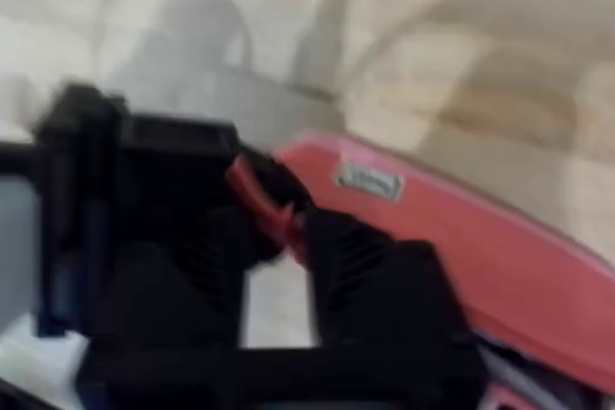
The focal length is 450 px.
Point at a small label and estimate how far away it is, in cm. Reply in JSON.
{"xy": [374, 182], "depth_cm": 25.2}
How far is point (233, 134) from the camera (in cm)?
19.9
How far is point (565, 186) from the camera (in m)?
0.26
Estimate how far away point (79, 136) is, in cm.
16.0
